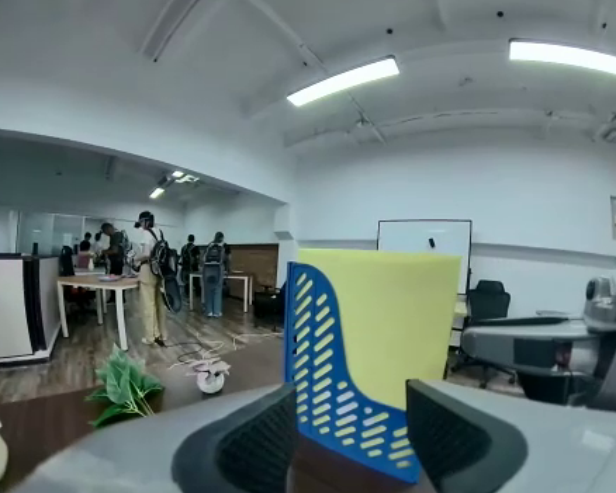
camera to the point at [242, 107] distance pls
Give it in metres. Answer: Its depth is about 3.028 metres.
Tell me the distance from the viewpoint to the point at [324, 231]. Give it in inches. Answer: Its depth is about 135.8 inches.
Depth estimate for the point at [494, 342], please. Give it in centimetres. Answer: About 10.8 centimetres.
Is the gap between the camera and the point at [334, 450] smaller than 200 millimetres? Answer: no
